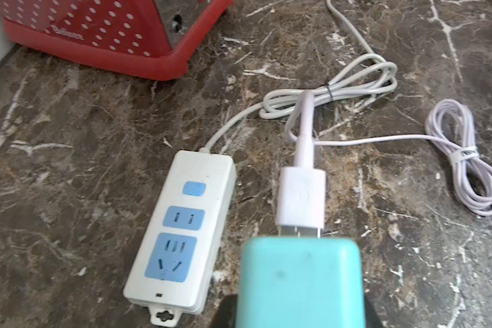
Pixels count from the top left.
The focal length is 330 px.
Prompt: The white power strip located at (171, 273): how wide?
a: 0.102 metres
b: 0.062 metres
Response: b

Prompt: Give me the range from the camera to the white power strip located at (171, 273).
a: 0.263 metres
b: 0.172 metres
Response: a

